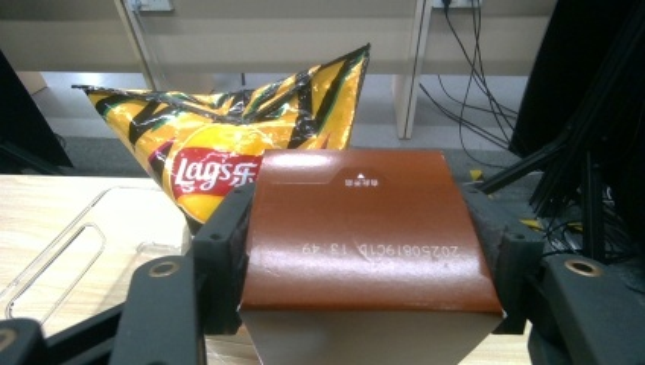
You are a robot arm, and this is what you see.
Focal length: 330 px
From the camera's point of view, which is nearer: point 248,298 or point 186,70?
point 248,298
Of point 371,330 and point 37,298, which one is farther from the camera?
point 37,298
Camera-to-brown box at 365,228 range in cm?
about 7.7 centimeters
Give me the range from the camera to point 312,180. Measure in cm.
about 8.8 centimeters
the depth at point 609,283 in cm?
about 6.2 centimeters
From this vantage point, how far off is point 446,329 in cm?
about 7.1 centimeters
